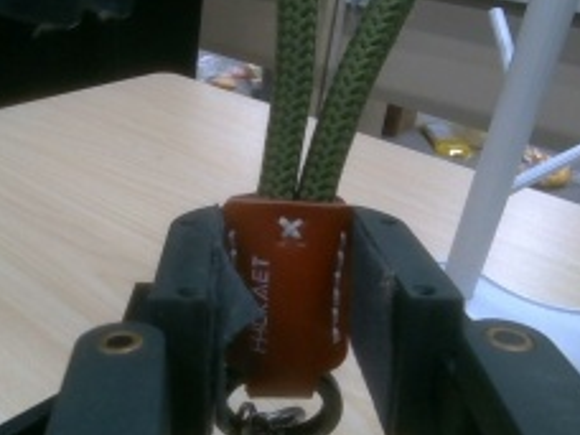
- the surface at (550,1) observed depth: 0.257 m
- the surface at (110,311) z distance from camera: 0.290 m
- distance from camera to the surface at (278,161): 0.084 m
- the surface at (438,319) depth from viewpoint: 0.070 m
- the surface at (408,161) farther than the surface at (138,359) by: 0.429 m
